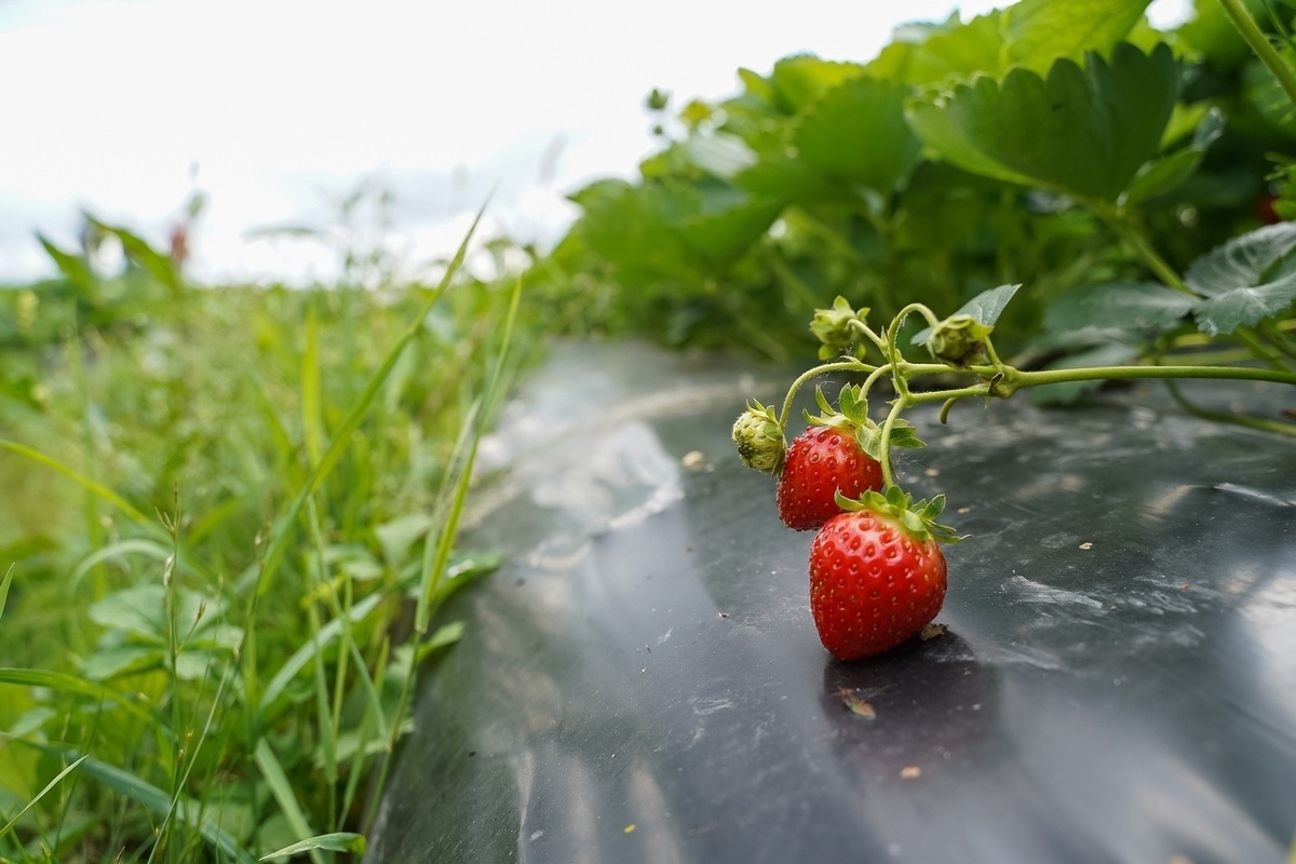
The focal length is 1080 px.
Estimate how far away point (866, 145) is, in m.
0.438
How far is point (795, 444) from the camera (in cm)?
26.4
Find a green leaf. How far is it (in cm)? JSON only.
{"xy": [1058, 123], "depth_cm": 33.8}
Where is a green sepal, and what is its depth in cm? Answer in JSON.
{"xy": [905, 513], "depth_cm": 22.8}
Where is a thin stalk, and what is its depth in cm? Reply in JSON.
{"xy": [815, 374], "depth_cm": 26.1}
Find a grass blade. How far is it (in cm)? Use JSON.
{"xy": [354, 421], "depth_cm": 33.2}
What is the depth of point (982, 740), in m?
0.196
